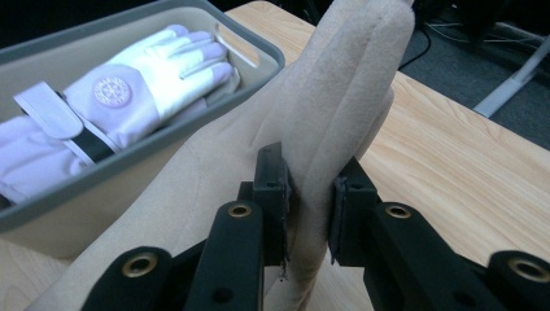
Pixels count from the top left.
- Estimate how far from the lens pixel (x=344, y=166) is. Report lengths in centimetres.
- 8.4 cm
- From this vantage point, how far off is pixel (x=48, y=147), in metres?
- 0.215 m
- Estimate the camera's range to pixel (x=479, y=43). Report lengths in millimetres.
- 1531 mm
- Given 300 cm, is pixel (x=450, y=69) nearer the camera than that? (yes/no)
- yes
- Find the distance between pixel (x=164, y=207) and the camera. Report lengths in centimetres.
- 10.1 cm
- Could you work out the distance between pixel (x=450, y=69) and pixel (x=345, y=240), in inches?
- 64.2 in
